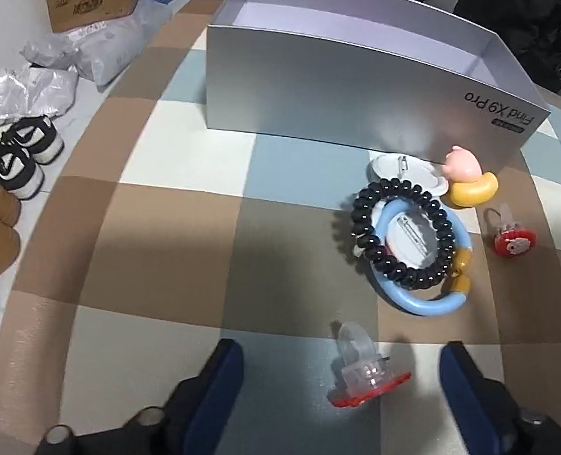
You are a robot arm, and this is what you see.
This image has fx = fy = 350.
**Which one's nearer, point (187, 342) or point (252, 208)?**
Out of point (187, 342) and point (252, 208), closest to the camera is point (187, 342).

**Could you check if point (331, 25) is closer to the camera than 150 millimetres? Reply YES or NO.**
NO

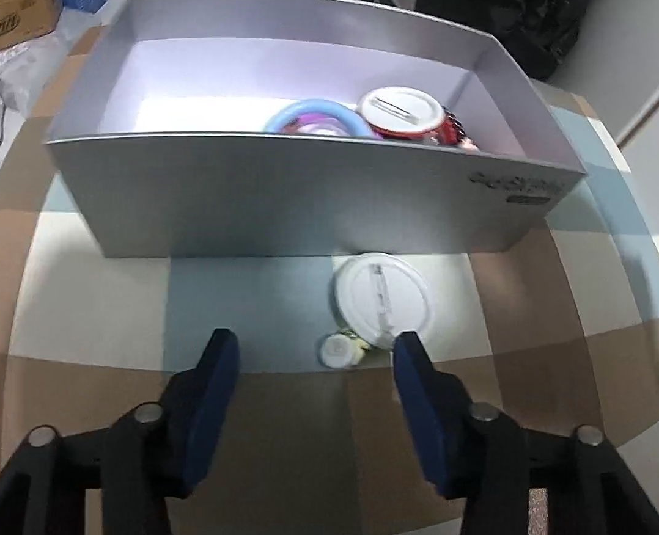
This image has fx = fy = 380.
**Which one's nearer, point (609, 56) or point (104, 405)?**
Out of point (609, 56) and point (104, 405), closest to the camera is point (104, 405).

**Could you check if point (313, 516) is closer to the camera than 60 millimetres? Reply YES or NO.**
NO

